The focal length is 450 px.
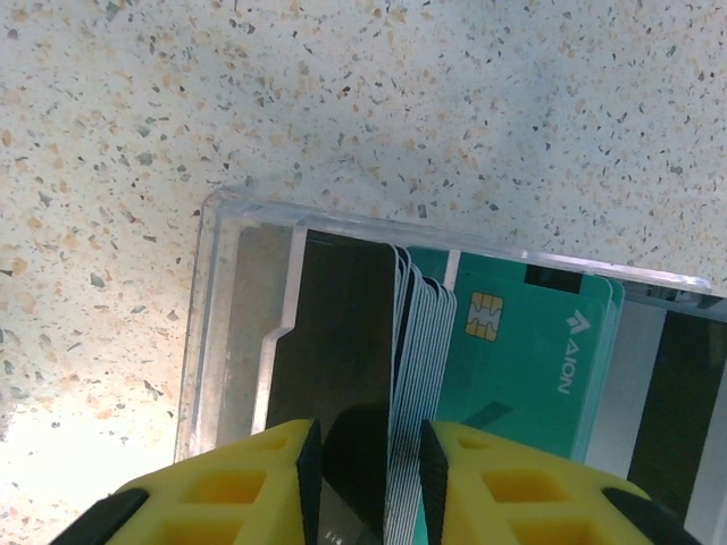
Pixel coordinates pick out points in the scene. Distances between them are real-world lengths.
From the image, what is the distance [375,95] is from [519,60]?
0.055m

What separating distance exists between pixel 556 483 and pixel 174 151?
116 millimetres

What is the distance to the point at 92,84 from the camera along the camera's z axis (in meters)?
0.111

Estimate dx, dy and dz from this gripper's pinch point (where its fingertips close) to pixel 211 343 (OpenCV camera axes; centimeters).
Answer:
(-4.7, -1.5, 3.8)

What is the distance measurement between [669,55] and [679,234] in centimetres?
7.4

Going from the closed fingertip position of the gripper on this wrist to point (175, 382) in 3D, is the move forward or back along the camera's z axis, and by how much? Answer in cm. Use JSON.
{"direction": "forward", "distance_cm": 3.7}

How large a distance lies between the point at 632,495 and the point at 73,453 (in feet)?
0.444

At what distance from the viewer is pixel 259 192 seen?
12.9 centimetres

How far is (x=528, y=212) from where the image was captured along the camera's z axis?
16.3 centimetres

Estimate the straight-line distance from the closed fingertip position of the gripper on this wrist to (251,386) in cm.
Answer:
5.8

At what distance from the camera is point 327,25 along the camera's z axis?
0.419 ft

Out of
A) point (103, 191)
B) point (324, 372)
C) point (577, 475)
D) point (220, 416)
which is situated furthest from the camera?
point (220, 416)

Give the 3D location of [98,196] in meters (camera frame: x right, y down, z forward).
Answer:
(-0.070, -0.021, 0.115)

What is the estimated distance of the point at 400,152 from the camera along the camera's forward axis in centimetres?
14.2

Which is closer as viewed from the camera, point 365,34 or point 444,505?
point 444,505

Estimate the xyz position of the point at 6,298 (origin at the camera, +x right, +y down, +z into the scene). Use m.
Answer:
(-0.091, 0.005, 0.112)

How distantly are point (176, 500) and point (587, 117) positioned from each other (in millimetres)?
176

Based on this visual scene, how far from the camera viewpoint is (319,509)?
99 mm

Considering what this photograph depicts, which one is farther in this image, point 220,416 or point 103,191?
point 220,416

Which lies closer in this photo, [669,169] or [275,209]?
[275,209]

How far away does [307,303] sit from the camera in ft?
0.316

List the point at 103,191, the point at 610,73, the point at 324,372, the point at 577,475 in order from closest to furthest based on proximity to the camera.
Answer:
the point at 577,475, the point at 324,372, the point at 103,191, the point at 610,73

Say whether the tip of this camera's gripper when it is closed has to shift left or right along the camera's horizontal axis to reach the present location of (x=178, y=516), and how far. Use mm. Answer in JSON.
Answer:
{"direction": "left", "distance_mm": 26}

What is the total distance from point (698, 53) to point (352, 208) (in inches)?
6.31

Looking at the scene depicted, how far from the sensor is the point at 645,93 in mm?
173

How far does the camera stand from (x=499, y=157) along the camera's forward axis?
0.508ft

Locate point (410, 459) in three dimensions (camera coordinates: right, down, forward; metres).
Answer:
(0.009, 0.036, 0.088)
